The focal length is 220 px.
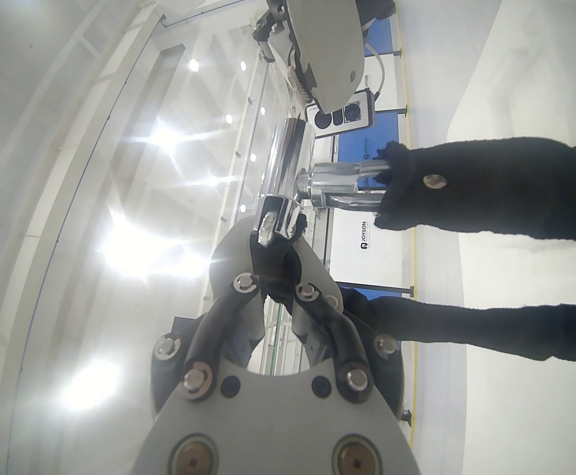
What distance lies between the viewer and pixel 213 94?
4.340 metres

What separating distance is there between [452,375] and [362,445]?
2.311 m

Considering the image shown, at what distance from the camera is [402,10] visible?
3.117 m

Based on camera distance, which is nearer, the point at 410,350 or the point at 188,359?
the point at 188,359

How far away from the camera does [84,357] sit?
318.7cm

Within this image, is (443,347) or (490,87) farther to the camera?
(443,347)

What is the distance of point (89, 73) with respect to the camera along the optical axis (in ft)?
12.043

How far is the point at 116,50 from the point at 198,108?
6.374 feet

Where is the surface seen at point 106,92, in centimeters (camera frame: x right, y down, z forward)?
(-316.5, -265.1, 368.8)

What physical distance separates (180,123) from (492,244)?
4.825m

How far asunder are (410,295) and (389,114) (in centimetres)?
274.3

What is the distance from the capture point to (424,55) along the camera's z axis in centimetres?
254.2

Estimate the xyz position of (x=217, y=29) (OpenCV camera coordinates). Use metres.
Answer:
(-1.246, -4.191, 4.069)

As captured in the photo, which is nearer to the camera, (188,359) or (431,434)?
(188,359)

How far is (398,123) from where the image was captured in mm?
3272

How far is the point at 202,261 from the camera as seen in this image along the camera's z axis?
165.23 inches

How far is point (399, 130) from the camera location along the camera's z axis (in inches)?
127.87

